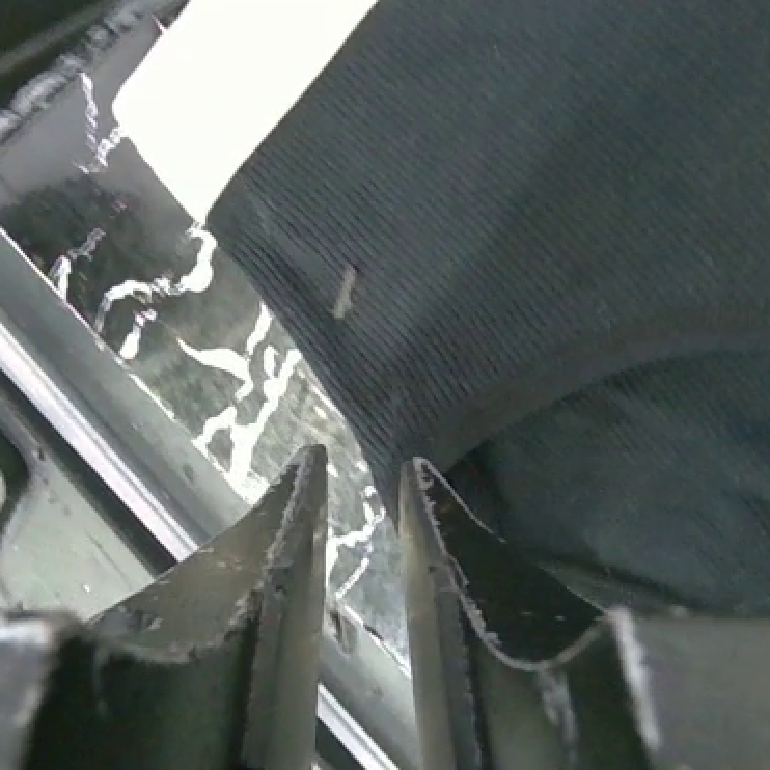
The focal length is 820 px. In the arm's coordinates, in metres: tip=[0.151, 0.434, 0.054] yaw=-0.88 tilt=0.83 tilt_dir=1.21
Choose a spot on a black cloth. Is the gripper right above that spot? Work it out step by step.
Black cloth: pixel (652, 179)
Where the gripper would land: (447, 427)
Gap right in the image ≈ 0.042 m
Gap up in the image ≈ 0.054 m
Image right, in the arm's axes = (cos(yaw), sin(yaw)) = (cos(-0.88), sin(-0.88)) = (0.637, -0.771)
Image up, in the arm's axes = (-sin(yaw), cos(yaw)) = (0.771, 0.637)
Move = gap right × image right + gap up × image up = 0.042 × (0.637, -0.771) + 0.054 × (0.771, 0.637) = (0.068, 0.002) m
Goal = tip + move = (0.151, 0.434) + (0.068, 0.002) = (0.219, 0.436) m
Distance to move = √(0.068² + 0.002²) = 0.068 m
Lined up (within 0.02 m)? 0.068 ≥ 0.02, so no
